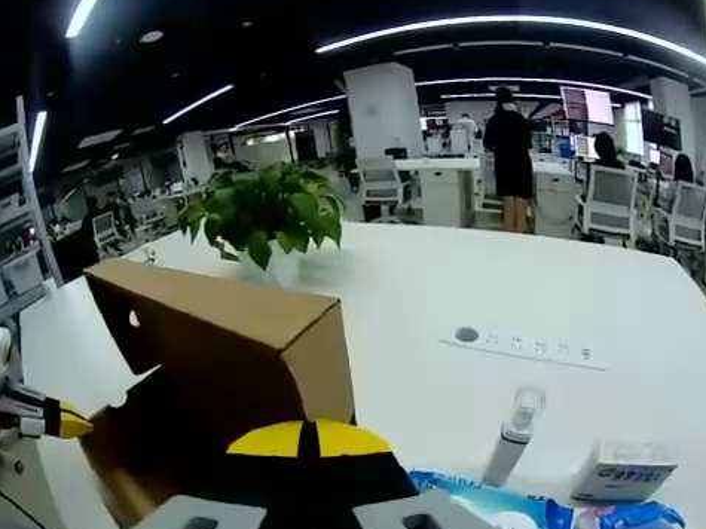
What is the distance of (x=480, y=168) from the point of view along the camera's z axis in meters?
2.746

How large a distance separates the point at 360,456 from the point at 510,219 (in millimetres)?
2810

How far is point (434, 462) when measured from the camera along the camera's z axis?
278 millimetres

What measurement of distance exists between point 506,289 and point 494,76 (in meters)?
6.064

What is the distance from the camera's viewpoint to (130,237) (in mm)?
4823

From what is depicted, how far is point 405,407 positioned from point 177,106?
625.5 centimetres

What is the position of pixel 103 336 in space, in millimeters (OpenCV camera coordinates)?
(-616, 174, 582)

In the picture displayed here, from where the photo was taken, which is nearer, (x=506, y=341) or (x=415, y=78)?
(x=506, y=341)

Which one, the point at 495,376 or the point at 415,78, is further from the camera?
the point at 415,78

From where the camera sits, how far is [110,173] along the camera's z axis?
4797 mm

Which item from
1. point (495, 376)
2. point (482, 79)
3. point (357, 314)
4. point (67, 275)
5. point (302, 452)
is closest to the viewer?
point (302, 452)

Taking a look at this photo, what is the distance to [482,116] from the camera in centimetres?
526.8

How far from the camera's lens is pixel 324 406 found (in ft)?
0.378

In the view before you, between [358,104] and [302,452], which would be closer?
[302,452]

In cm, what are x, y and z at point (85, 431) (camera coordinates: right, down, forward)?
(-29.6, 18.8, 21.7)

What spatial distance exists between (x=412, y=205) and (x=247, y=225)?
289.8 cm

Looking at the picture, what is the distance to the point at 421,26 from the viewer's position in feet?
10.225

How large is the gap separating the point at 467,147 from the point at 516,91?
187.6 cm

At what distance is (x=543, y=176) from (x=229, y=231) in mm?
2754

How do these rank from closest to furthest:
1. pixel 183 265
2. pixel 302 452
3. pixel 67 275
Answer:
pixel 302 452, pixel 183 265, pixel 67 275

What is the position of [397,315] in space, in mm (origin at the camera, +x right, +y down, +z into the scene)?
(82, 92, 564)

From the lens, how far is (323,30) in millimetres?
3295

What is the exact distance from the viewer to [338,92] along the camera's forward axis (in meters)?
5.416
